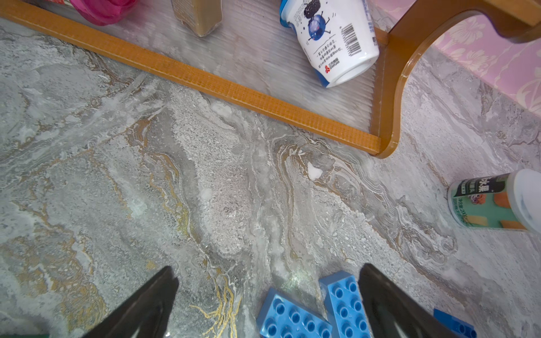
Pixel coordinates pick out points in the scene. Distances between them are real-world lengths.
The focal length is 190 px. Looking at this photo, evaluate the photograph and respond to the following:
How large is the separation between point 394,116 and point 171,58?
0.884 ft

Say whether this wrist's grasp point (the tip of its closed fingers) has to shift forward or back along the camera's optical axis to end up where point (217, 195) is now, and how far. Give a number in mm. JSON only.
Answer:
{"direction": "forward", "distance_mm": 103}

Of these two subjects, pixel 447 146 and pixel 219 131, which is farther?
pixel 447 146

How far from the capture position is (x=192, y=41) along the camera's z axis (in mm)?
230

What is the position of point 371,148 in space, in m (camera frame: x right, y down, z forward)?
(0.125, -0.021, 0.230)

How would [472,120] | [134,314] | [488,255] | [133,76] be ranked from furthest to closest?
[472,120] → [488,255] → [133,76] → [134,314]

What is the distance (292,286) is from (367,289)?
0.409ft

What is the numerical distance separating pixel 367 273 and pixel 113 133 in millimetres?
236

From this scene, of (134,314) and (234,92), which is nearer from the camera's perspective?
(134,314)

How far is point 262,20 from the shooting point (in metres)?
0.262

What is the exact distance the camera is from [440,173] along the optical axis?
0.278 meters

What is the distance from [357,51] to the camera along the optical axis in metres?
0.190

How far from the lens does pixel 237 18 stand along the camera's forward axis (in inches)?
9.98

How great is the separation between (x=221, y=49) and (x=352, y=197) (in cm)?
23.8

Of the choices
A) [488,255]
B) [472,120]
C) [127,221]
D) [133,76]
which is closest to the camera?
[127,221]

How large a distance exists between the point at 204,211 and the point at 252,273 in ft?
0.249

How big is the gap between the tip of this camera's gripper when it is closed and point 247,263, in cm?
10.5

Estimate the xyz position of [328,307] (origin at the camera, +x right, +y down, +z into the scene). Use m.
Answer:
(0.060, 0.132, 0.189)

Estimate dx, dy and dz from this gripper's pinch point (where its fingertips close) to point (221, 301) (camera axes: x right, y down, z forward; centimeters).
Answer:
(-4.4, 6.8, 8.2)

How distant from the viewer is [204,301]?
0.174 meters

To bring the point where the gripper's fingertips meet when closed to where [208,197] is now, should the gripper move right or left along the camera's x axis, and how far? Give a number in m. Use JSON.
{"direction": "left", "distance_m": 0.061}

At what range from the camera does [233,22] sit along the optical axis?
0.821 ft

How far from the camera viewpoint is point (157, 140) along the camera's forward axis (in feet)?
0.644

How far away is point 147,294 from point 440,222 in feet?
1.107

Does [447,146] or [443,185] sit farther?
[447,146]

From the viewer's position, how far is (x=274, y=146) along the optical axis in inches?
8.91

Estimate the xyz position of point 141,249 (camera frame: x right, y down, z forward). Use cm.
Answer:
(-11.5, 7.0, 17.2)
